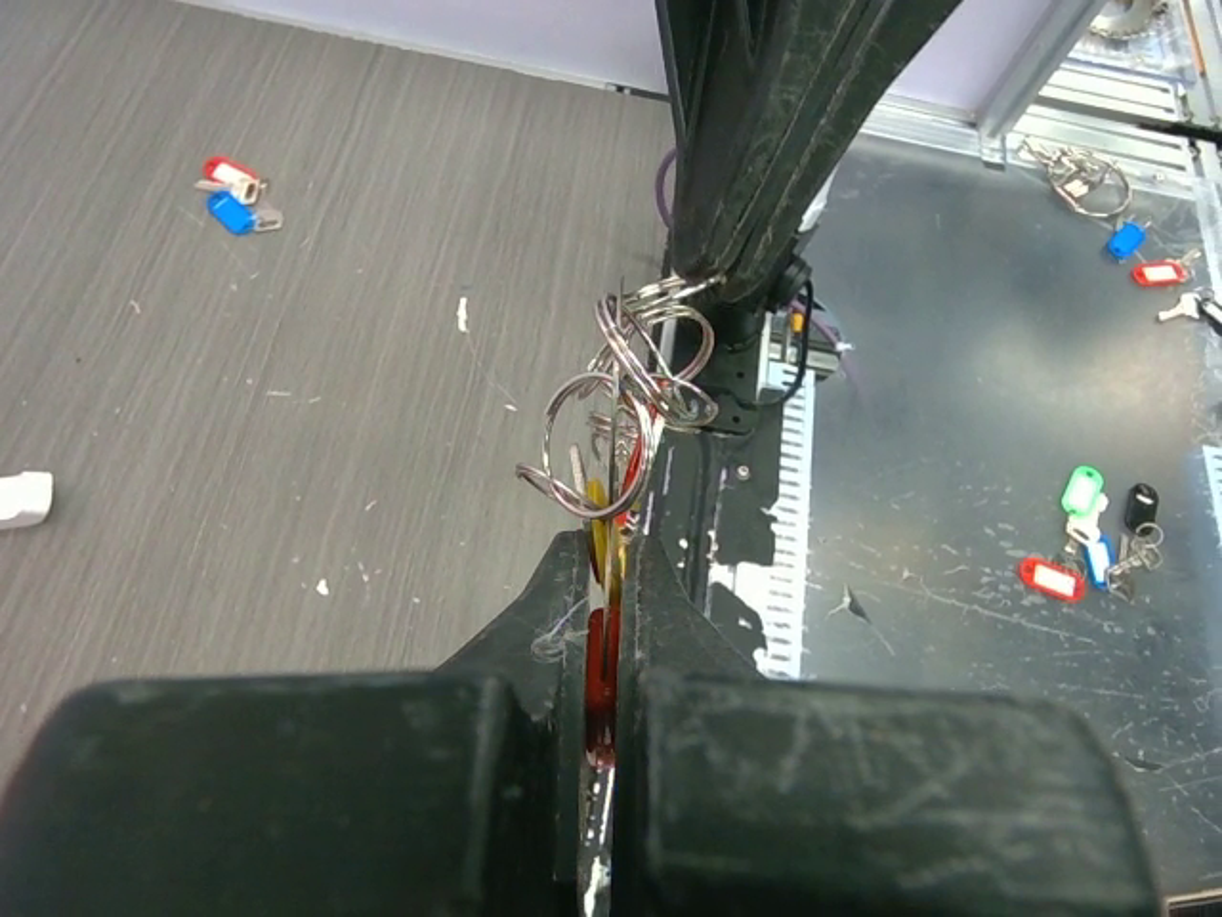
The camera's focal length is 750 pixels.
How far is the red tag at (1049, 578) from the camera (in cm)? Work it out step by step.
True size: about 5.1 cm
Edge pixels: (1018, 567), (1082, 590)
Size in pixels = sqrt((1082 - 1018)^2 + (590 - 567)^2) = 68 px
Distance from the camera = focal length * true size / size in pixels = 750 * 5.1 / 68 = 56.2 cm
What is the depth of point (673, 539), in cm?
53.9
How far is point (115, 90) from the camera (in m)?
0.65
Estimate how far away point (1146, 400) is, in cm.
63.3
